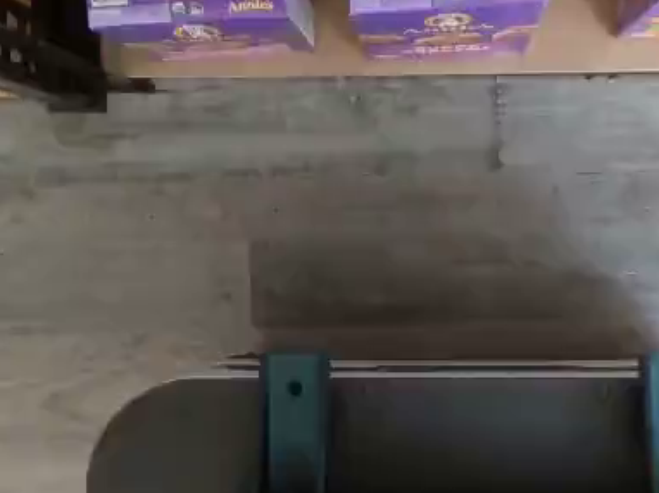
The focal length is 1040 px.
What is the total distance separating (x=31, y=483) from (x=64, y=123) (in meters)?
0.351

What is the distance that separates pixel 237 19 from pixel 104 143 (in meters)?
0.335

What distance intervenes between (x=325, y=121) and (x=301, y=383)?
1.334ft

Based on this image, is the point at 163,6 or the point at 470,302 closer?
the point at 163,6

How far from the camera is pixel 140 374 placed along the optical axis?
40.54 inches

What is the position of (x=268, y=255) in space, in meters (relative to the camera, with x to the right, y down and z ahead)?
(-0.059, 0.009, 1.011)

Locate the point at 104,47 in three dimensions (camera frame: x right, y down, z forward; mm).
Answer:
(-201, -179, 950)

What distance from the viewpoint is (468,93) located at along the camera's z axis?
0.984 metres

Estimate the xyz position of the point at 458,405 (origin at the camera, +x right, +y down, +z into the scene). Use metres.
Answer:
(0.083, 0.103, 0.667)

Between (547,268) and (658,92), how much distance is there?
197 millimetres

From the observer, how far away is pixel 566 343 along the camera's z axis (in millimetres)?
981

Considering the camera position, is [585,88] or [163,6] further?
[585,88]

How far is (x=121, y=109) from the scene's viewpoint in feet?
3.359

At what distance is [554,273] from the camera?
0.981 meters

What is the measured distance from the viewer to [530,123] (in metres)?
0.978

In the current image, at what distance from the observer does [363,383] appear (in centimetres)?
67.3

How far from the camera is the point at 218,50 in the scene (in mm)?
881

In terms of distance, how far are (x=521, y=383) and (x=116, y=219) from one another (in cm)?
50.4

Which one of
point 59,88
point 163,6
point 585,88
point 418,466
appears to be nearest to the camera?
point 418,466

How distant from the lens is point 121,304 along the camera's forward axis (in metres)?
1.029

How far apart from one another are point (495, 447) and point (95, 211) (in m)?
0.519

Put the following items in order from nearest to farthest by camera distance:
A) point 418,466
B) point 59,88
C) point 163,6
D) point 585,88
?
1. point 418,466
2. point 163,6
3. point 59,88
4. point 585,88

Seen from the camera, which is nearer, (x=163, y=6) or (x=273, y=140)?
(x=163, y=6)
